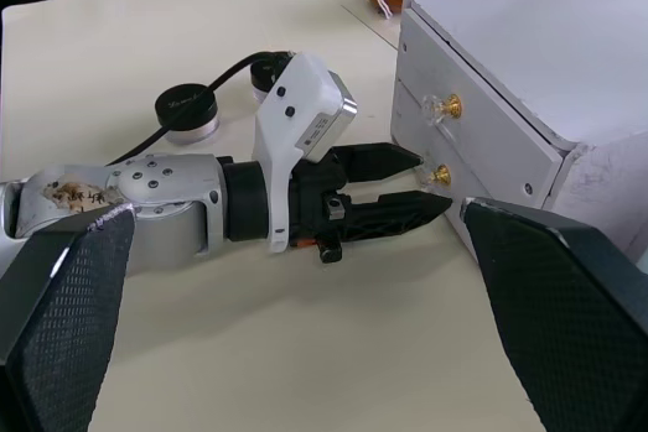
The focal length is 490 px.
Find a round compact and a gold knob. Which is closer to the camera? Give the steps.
Round compact: at (198, 124), depth ≈ 40.4 cm
Gold knob: at (441, 176), depth ≈ 29.9 cm
Compare the depths: 29.9 < 40.4
Answer: gold knob
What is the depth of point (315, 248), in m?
0.315
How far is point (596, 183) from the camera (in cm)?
20.7
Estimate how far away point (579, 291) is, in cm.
6.8
